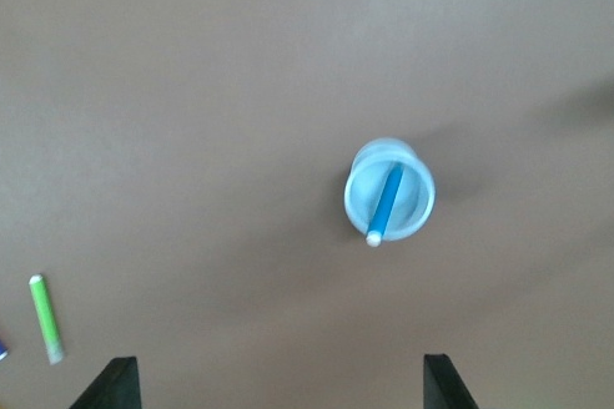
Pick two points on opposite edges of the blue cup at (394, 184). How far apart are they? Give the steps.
True size ≈ 9.4 cm
Edge pixels: (350, 220), (422, 163)
Size in pixels = √((422 − 350)² + (220 − 163)²) = 92 px
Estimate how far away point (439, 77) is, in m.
0.553
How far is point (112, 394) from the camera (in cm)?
13.0
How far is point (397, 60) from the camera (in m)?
0.553
